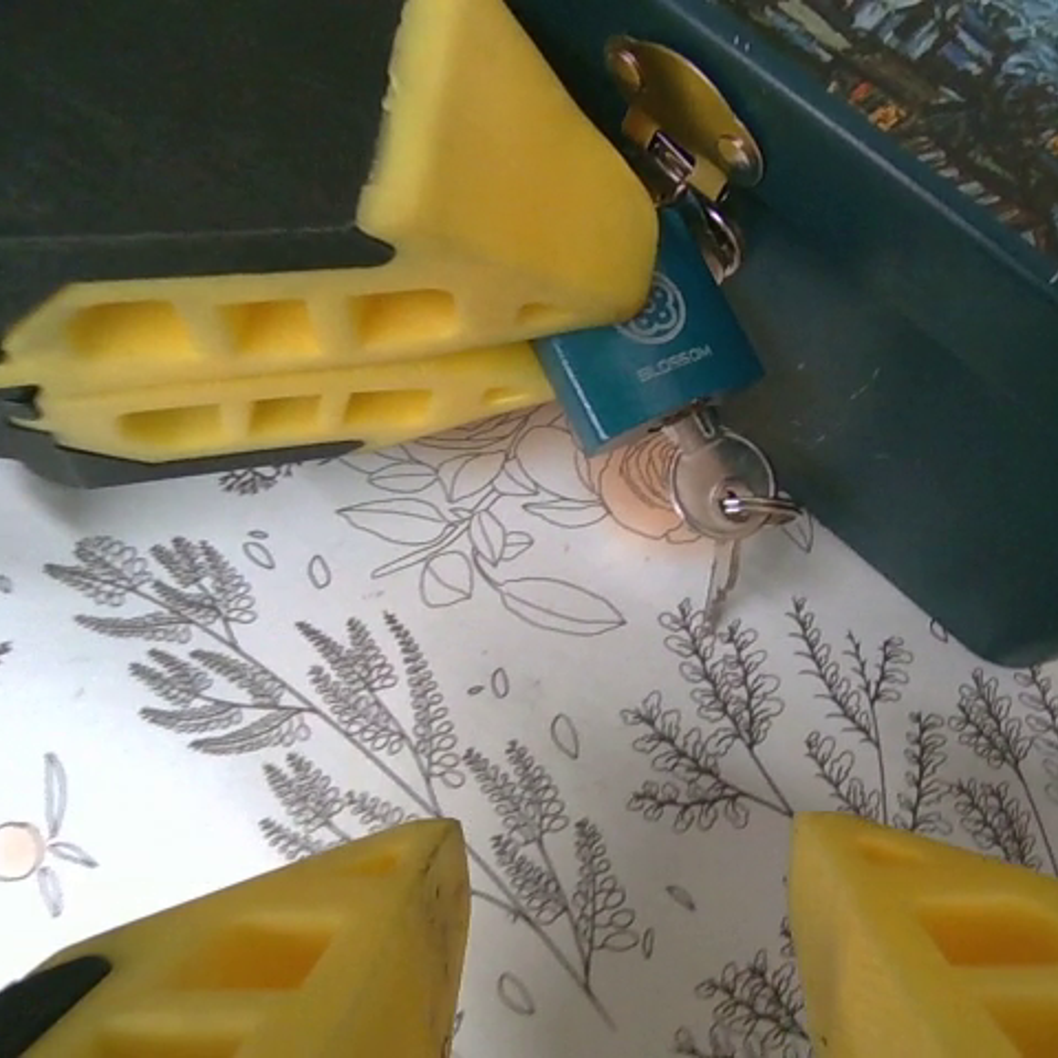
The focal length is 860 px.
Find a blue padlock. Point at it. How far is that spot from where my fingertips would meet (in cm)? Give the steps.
Where the fingertips would meet: pixel (630, 856), depth ≈ 9.3 cm
Blue padlock: pixel (668, 371), depth ≈ 10.1 cm
Ahead = object depth - fingertip depth = 10.1 - 9.3 = 0.8 cm
Right of the fingertips ≈ 0.5 cm
Down from the fingertips ≈ -5.4 cm
Straight-line distance = √(ahead² + right² + down²) = √(0.8² + 0.5² + (-5.4)²) = 5.5 cm
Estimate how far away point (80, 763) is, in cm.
12.7
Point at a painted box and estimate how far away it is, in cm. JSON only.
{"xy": [966, 375], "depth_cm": 9.5}
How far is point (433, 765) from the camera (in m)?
0.131
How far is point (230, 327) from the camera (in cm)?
7.9
